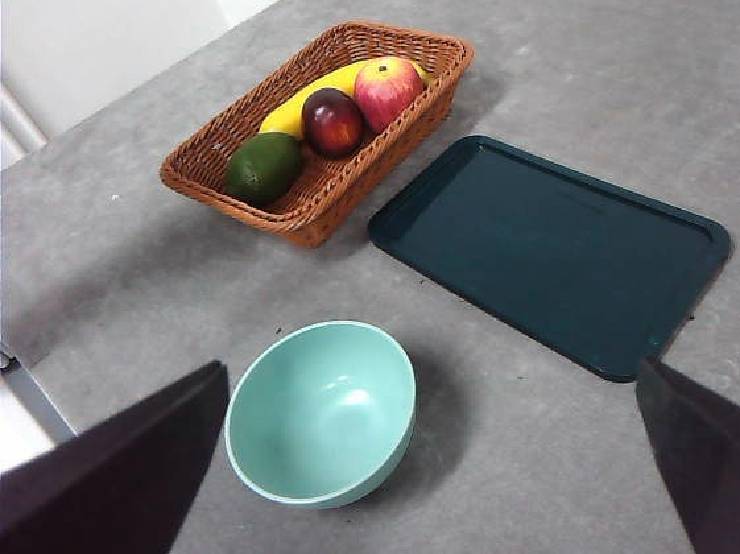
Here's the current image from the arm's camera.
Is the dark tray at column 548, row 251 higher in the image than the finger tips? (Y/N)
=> Y
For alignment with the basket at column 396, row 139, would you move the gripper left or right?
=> left
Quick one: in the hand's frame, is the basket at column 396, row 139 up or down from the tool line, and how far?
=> down by 0.040 metres
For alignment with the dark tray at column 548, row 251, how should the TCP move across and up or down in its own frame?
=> right by 0.093 metres; down by 0.114 metres
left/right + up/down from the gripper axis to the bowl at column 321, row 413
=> left by 0.077 metres; down by 0.190 metres
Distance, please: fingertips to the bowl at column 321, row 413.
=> 0.310 metres
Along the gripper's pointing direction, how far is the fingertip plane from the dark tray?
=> 0.339 metres
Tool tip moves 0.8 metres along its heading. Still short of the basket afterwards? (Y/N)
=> N
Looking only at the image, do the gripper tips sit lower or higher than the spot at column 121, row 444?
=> higher
